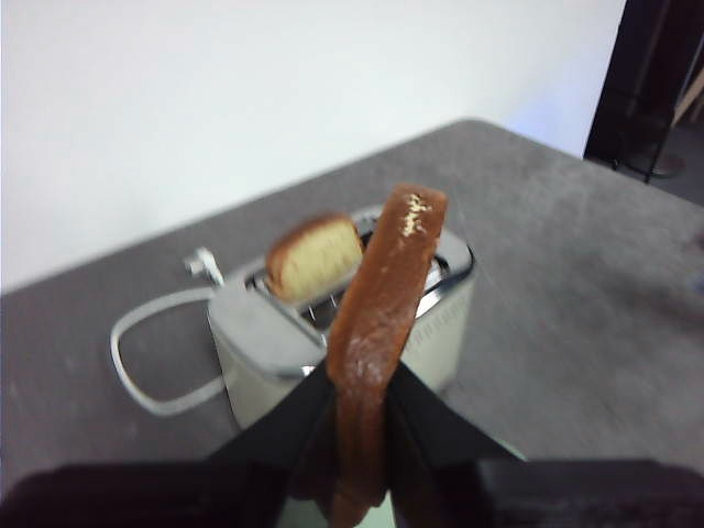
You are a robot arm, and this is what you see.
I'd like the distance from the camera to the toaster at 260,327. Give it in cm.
42.2 centimetres
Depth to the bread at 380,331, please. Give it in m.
0.104 metres
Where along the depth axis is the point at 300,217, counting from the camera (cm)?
88.3 centimetres
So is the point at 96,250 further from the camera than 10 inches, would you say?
yes
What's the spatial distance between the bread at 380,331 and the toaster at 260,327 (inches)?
13.1 inches
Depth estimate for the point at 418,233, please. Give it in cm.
11.7 centimetres
